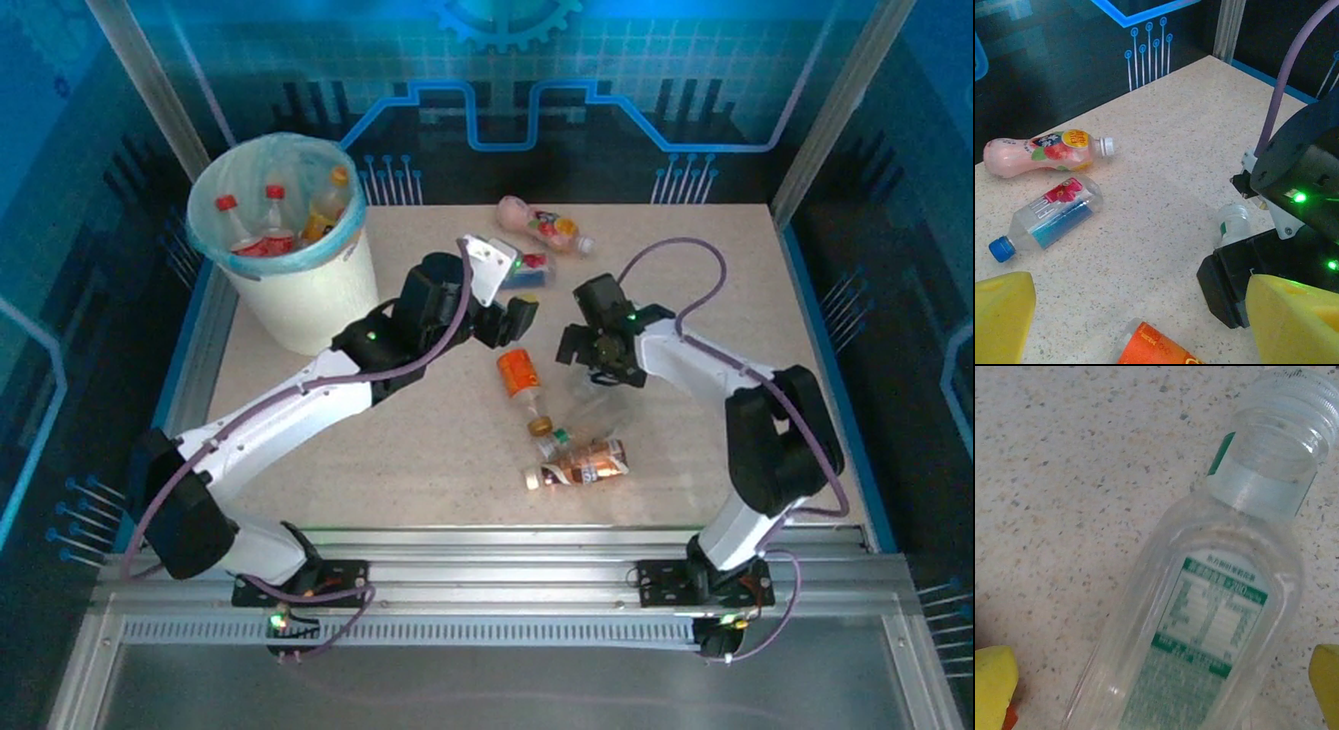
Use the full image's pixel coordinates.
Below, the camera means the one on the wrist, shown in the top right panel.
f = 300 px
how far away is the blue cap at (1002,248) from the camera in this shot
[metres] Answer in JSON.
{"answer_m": 0.363}
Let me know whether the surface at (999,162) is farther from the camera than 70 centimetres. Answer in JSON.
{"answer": false}
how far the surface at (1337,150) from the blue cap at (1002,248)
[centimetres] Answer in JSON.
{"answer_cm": 37.2}
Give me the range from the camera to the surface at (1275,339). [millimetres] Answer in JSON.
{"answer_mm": 77}
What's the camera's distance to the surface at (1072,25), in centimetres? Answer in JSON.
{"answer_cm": 48.3}
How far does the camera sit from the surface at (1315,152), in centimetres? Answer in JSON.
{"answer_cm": 14.2}
